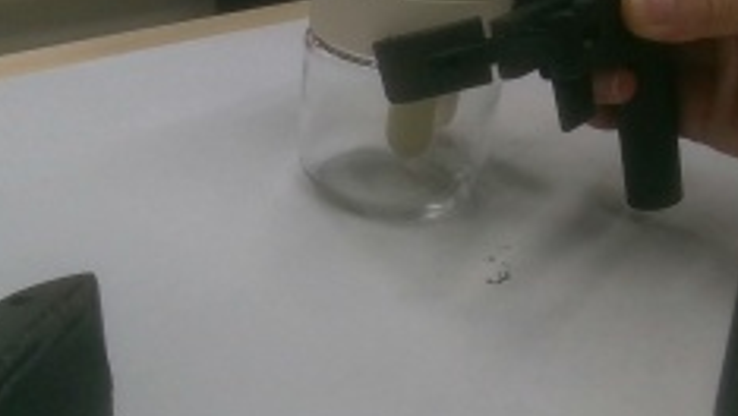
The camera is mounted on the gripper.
Range to point x=33, y=61?
approx. 48.2 cm

Range to point x=291, y=74?
approx. 44.3 cm

Range to point x=216, y=196?
approx. 29.9 cm

Range to point x=512, y=247?
approx. 28.8 cm

Range to point x=701, y=313?
approx. 26.2 cm

Range to point x=316, y=345?
approx. 22.4 cm

